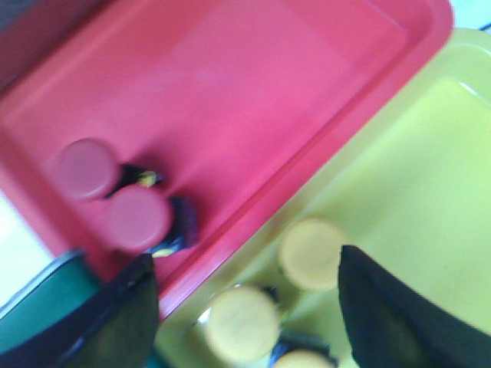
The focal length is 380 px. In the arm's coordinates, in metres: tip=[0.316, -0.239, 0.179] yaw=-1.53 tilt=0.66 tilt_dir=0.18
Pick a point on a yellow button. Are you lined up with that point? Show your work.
Yellow button: at (309, 257)
Going straight down, the gripper lands at: (275, 283)
Offset right in the image ≈ 0.022 m
Offset up in the image ≈ 0.012 m
Image right, in the arm's axes = (cos(yaw), sin(yaw)) = (cos(-1.53), sin(-1.53)) = (0.041, -0.999)
Image up, in the arm's axes = (-sin(yaw), cos(yaw)) = (0.999, 0.041)
Move = offset right * image right + offset up * image up = 0.022 * (0.041, -0.999) + 0.012 * (0.999, 0.041) = (0.013, -0.021) m
Goal = tip + move = (0.316, -0.239) + (0.013, -0.021) = (0.329, -0.260) m
Distance to move = sqrt(0.013^2 + (-0.021)^2) = 0.025 m
Lined up (within 0.02 m)? 0.025 >= 0.02, so no
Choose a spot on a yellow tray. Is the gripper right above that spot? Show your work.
Yellow tray: at (406, 188)
Going straight down, the gripper lands at: (275, 283)
Offset right in the image ≈ 0.097 m
Offset up in the image ≈ 0.064 m
Image right, in the arm's axes = (cos(yaw), sin(yaw)) = (cos(-1.53), sin(-1.53)) = (0.041, -0.999)
Image up, in the arm's axes = (-sin(yaw), cos(yaw)) = (0.999, 0.041)
Move = offset right * image right + offset up * image up = 0.097 * (0.041, -0.999) + 0.064 * (0.999, 0.041) = (0.068, -0.094) m
Goal = tip + move = (0.316, -0.239) + (0.068, -0.094) = (0.384, -0.333) m
Distance to move = sqrt(0.068^2 + (-0.094)^2) = 0.116 m
Lined up (within 0.02 m)? 0.116 >= 0.02, so no
